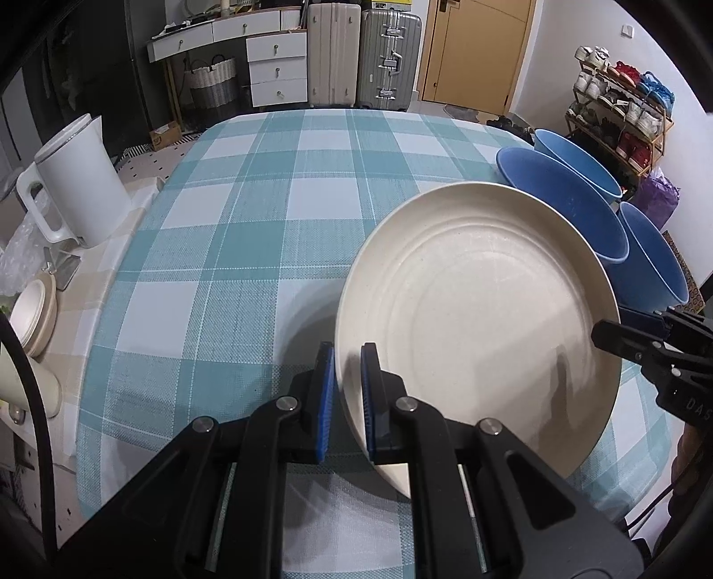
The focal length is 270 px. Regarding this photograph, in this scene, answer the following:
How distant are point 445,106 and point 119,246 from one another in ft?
9.688

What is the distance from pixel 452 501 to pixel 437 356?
0.110 m

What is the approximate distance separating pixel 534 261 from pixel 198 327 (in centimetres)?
27.9

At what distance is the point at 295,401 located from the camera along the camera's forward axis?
0.073 m

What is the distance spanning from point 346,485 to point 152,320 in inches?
8.95

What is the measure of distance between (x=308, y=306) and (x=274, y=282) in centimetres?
4.2

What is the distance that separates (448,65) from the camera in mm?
1956

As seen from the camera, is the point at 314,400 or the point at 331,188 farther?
the point at 331,188

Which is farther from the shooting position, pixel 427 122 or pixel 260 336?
pixel 427 122

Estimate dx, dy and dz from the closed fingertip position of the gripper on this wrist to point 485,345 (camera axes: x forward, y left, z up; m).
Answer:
(0.016, -0.082, -0.006)

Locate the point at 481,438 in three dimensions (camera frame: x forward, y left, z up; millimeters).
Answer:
(56, -34, -42)

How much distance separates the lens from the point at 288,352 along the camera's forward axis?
212 mm

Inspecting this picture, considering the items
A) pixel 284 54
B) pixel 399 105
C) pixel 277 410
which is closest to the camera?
pixel 277 410

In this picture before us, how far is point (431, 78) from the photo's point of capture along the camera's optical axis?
210.0 cm

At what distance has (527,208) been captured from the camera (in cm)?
16.1

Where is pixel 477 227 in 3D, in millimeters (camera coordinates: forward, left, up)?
(169, -86, 33)

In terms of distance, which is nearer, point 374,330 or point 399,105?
point 374,330

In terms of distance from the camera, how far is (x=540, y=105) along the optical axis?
1861 millimetres

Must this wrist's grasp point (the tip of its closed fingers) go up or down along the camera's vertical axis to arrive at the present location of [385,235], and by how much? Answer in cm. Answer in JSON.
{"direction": "up", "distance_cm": 5.8}

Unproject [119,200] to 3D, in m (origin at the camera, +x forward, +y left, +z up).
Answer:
(0.427, 0.508, 0.170)

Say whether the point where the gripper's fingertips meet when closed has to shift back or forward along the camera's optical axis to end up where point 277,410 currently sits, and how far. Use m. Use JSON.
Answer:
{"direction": "back", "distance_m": 0.061}

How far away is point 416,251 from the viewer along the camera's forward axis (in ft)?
0.535

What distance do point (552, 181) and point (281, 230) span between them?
367 millimetres

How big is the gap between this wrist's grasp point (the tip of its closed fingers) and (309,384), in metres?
0.048

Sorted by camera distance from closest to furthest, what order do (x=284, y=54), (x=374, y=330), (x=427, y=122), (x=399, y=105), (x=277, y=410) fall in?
(x=277, y=410)
(x=374, y=330)
(x=427, y=122)
(x=284, y=54)
(x=399, y=105)

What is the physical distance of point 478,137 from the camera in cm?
51.4

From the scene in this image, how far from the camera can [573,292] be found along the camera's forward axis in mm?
151
